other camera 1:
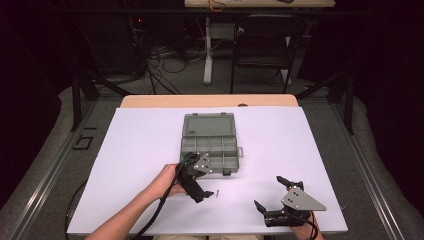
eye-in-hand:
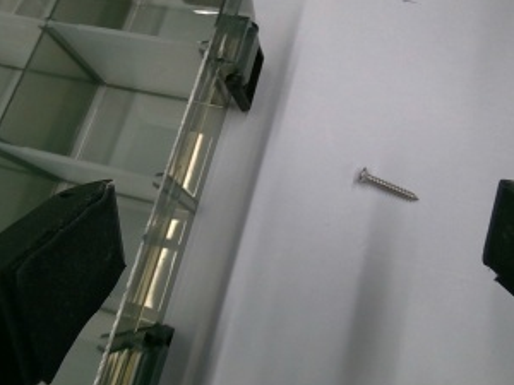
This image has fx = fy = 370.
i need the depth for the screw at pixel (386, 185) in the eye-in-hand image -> 14.3 centimeters
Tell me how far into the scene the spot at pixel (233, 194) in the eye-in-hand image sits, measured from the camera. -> 15.2 centimeters
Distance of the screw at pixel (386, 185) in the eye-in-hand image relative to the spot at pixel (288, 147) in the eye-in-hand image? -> 4.2 centimeters
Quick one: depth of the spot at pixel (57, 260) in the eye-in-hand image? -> 6.7 centimeters
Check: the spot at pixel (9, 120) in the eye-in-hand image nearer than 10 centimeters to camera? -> no
